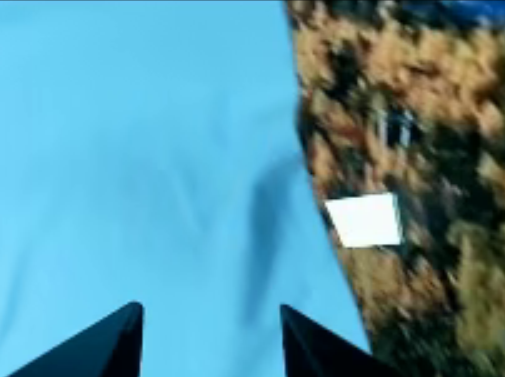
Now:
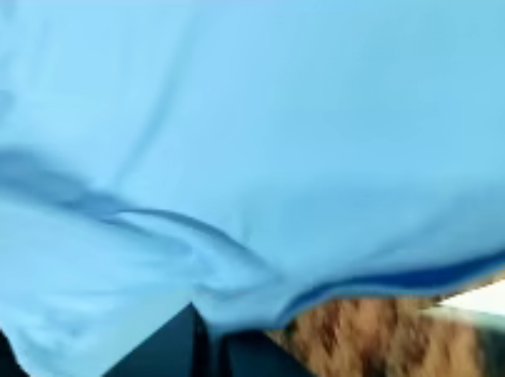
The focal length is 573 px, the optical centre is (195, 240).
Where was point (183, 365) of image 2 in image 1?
on the gripper
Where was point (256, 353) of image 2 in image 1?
on the gripper
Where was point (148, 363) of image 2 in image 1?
on the gripper
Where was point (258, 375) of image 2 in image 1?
on the gripper
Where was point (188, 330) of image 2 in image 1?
on the gripper
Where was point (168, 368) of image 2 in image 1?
on the gripper
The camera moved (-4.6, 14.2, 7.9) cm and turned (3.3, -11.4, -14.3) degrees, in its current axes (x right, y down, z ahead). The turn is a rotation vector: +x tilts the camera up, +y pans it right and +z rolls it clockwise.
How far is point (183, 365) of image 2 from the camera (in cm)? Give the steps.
Same point in image 1: it moves with the camera, so can't triangulate
Depth ~ 11.8 cm
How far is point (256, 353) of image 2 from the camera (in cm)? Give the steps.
Same point in image 1: it moves with the camera, so can't triangulate
Depth ~ 12.5 cm
